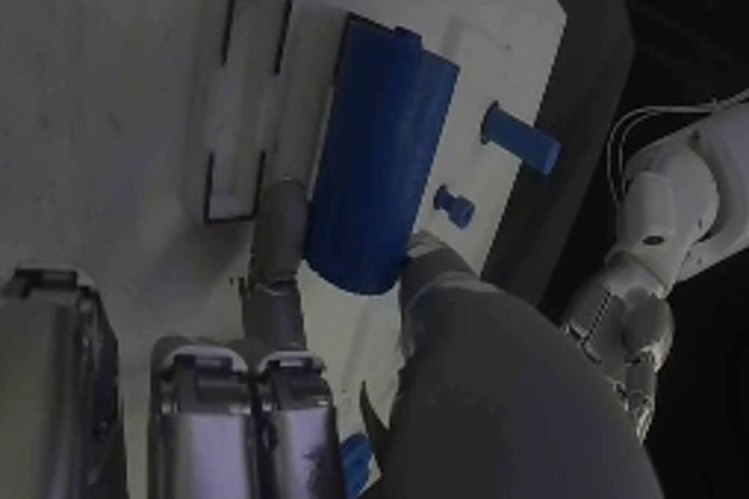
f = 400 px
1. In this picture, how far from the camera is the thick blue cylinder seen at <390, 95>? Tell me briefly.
In this image, the depth of the thick blue cylinder seen at <390, 95> is roughly 9.6cm.
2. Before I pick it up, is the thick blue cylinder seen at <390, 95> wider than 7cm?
No.
